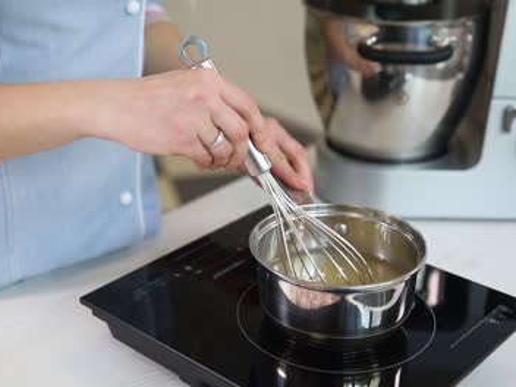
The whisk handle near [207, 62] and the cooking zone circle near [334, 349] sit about 27.6 centimeters from each other.
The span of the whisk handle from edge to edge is 2.3 centimeters.
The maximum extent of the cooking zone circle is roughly 15.7 centimeters.
